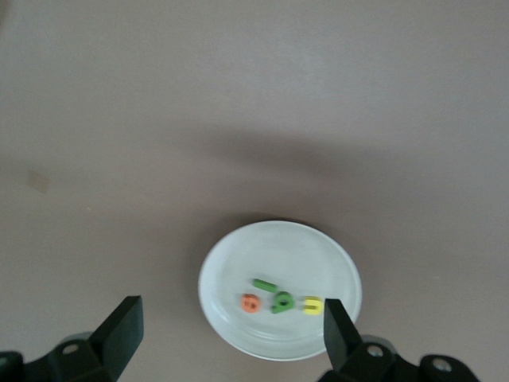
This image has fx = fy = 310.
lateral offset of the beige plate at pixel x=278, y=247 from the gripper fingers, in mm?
Estimate: 41 millimeters to the right.

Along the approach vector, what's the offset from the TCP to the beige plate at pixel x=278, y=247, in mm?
Around 220 millimeters to go.

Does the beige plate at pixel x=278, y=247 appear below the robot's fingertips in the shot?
No.

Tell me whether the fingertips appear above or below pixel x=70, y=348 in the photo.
The fingertips appear above pixel x=70, y=348 in the photo.

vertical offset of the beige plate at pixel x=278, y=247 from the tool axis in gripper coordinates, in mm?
You'd move 35 millimeters down.

